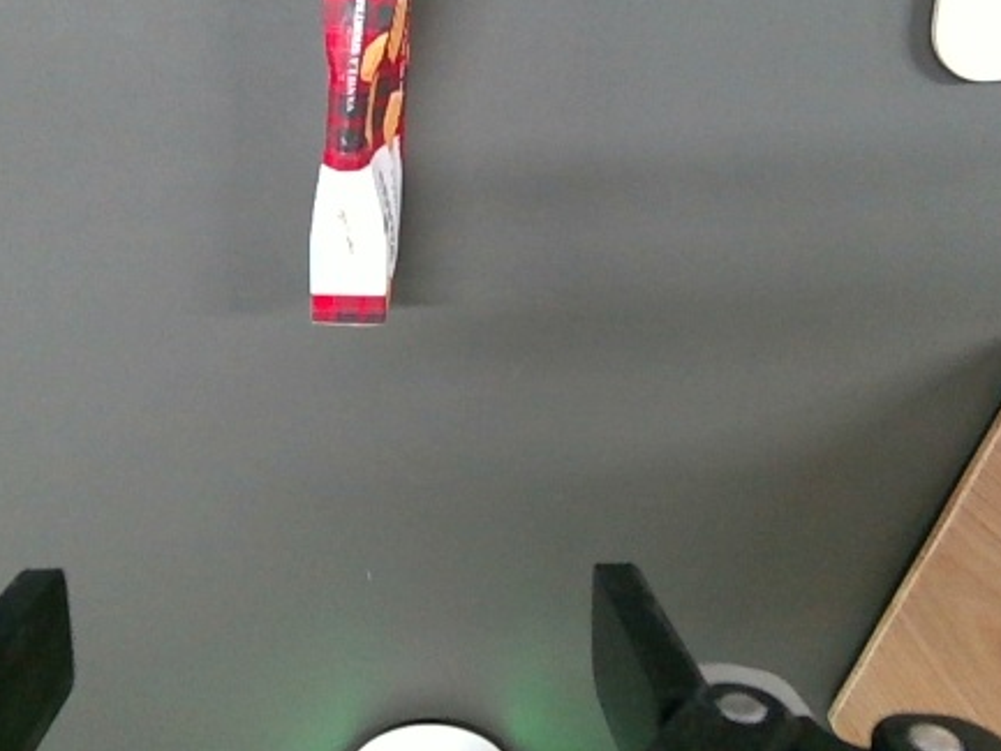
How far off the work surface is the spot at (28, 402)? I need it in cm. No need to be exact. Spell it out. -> Zero centimetres
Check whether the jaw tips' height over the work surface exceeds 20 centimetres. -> Yes
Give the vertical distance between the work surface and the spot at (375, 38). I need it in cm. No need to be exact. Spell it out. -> Ten centimetres
